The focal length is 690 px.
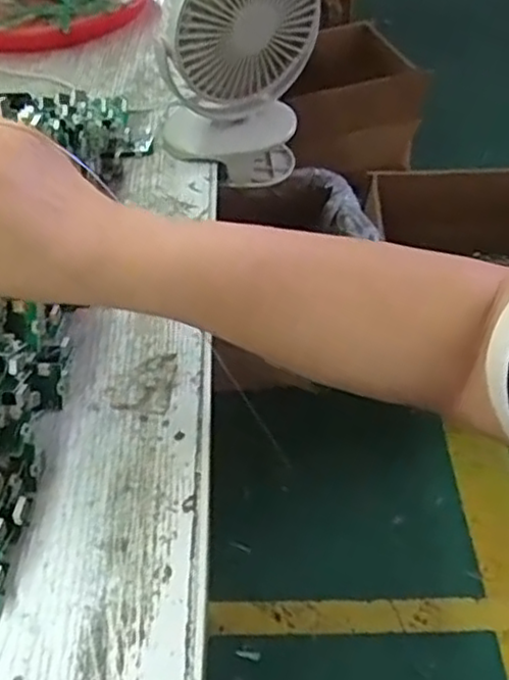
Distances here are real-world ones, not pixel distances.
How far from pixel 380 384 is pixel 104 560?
174 mm

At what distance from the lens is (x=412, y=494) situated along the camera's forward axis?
1147 millimetres

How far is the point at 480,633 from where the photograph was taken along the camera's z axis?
3.306 ft

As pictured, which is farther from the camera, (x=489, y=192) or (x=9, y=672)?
(x=489, y=192)

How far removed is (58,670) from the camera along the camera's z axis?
1.064 ft

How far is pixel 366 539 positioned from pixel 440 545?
0.368ft

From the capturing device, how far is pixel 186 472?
15.72 inches

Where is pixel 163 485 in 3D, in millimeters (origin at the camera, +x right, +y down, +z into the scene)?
(-52, 83, 394)

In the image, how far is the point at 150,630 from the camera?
33.8 cm

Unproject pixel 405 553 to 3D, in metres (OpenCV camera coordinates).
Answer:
(0.238, 0.342, 1.146)

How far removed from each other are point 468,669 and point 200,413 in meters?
0.764

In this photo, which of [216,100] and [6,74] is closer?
[216,100]

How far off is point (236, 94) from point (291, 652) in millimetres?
770

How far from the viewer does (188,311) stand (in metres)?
0.348

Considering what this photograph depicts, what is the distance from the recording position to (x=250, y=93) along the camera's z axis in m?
0.609

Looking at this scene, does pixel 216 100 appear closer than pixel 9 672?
No

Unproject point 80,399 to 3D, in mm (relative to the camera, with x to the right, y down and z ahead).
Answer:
(-112, 38, 436)

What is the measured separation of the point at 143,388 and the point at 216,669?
691mm

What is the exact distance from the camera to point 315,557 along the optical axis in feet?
3.851

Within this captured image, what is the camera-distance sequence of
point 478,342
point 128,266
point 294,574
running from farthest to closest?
point 294,574 → point 478,342 → point 128,266

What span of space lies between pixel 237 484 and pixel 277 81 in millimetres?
728

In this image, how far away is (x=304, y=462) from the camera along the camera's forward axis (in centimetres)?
115.2

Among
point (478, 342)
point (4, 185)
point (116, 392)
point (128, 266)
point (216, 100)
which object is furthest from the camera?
point (216, 100)
